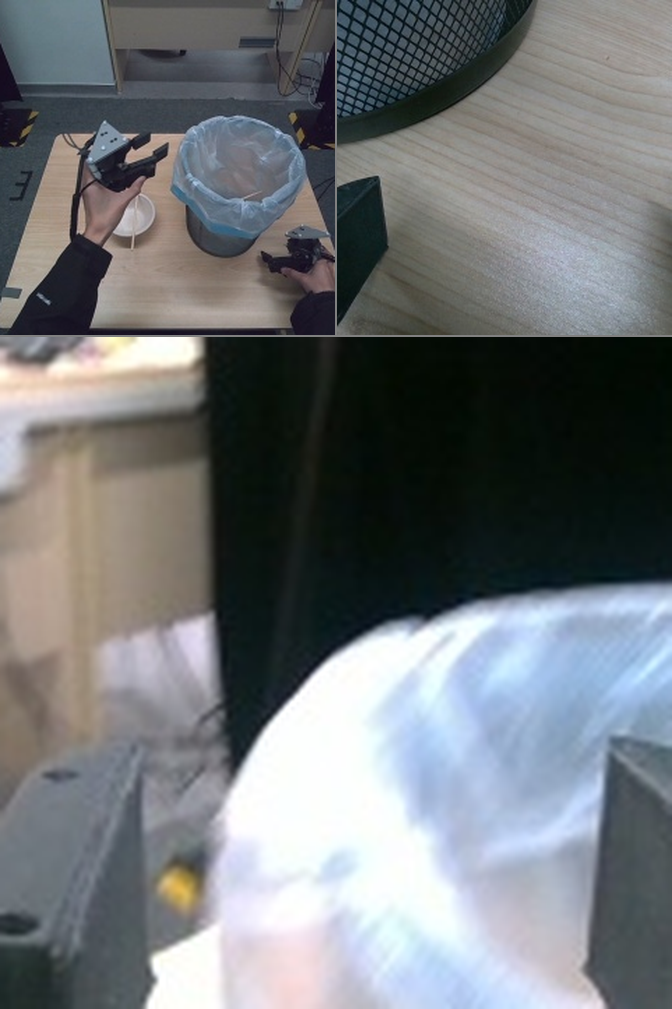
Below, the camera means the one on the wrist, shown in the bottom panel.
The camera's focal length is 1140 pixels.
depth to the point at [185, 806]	1.89 m.
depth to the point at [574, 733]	0.33 m.
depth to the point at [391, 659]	0.28 m.
